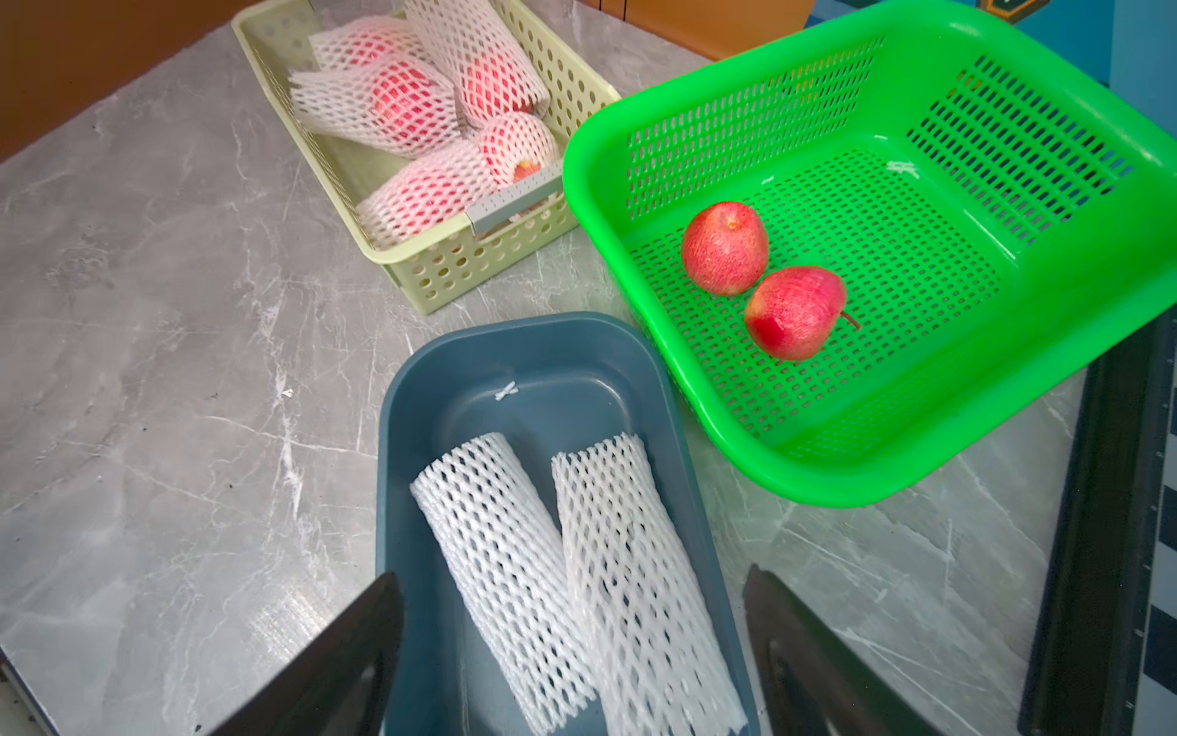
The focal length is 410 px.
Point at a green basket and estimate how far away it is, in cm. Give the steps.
Position in the image: (587, 160)
Edge pixels: (791, 37), (1016, 412)
Size in the image = √((1016 - 791)² + (412 - 37)²) = 437 px
Physical size ≈ 28.1 cm
Distance = focal length · physical size / size in the image = 410 · 28.1 / 437 = 26.4 cm
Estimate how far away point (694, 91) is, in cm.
29.6
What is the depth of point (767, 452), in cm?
19.5
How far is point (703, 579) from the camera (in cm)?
21.2
